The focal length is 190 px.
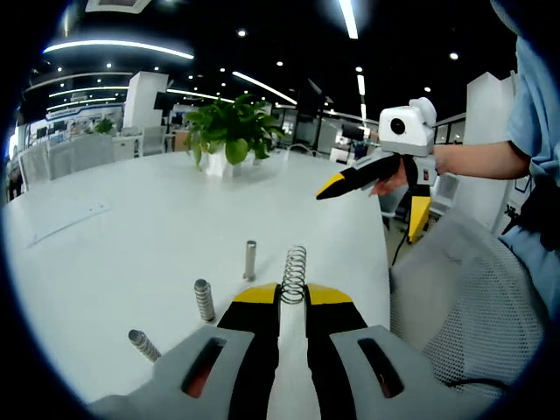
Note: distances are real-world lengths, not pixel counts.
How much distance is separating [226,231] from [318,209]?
0.27 m

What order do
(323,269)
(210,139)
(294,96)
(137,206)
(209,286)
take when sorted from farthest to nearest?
(294,96) > (210,139) > (137,206) > (323,269) > (209,286)

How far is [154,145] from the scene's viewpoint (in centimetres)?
228.3

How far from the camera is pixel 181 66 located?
331.1cm

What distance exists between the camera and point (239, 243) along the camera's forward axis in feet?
0.98

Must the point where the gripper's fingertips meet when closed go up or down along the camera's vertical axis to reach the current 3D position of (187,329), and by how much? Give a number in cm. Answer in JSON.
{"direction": "down", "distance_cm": 6.9}

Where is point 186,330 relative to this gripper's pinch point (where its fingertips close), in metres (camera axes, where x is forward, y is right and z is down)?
(0.019, -0.106, 0.070)

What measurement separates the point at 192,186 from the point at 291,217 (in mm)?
311

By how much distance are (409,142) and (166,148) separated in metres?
3.65

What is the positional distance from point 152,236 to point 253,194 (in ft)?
1.02

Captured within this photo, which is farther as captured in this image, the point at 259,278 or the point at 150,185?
the point at 150,185

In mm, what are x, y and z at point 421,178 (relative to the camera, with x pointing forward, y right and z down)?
(181, 161, -30)

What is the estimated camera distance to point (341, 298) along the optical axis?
0.09m

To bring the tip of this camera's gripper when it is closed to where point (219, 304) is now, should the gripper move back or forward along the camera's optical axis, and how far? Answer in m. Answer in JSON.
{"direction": "forward", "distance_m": 0.064}

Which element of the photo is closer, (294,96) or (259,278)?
(259,278)

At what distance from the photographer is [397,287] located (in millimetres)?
242

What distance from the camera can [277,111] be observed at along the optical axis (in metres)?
5.83

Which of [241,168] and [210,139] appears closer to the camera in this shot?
[210,139]

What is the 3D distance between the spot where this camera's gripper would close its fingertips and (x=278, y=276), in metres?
0.14

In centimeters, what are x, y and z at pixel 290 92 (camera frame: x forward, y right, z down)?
(513.1, 9.0, -353.6)

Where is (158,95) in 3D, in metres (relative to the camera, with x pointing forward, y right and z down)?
(2.382, -2.407, -2.012)

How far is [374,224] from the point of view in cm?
47.0

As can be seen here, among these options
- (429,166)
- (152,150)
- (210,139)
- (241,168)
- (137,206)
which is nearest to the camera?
(429,166)

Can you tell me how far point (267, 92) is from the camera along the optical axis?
5214mm

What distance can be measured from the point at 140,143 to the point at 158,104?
41.56 inches

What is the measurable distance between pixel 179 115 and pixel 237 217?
595.7 centimetres

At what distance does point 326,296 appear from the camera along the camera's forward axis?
90mm
